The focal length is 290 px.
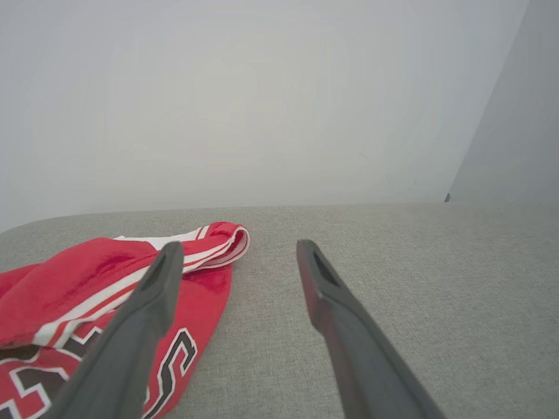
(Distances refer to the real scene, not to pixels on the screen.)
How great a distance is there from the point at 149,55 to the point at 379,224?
16.93 inches

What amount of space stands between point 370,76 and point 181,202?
0.440 meters

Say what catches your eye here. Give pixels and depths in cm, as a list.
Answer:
- garment (18,302): 14.0 cm

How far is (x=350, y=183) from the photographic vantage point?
654 millimetres

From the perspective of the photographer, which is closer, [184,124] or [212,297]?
[212,297]

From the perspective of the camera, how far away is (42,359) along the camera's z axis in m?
0.152

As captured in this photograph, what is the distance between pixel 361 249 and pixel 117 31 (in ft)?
1.524

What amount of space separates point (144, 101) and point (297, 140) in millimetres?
294

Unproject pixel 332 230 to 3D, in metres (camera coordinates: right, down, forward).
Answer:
(0.064, 0.027, 0.370)

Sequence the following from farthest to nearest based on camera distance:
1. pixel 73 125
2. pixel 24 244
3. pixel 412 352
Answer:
pixel 73 125
pixel 24 244
pixel 412 352

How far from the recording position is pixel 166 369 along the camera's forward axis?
17.7 cm

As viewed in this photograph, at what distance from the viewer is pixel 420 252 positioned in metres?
0.342

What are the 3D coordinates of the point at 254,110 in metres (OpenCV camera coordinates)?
(-0.047, -0.182, 0.519)

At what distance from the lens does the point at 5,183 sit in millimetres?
476

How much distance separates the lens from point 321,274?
9.2cm

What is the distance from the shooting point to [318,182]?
0.633 metres

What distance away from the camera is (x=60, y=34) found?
1.221ft

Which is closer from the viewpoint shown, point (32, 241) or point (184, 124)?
point (32, 241)
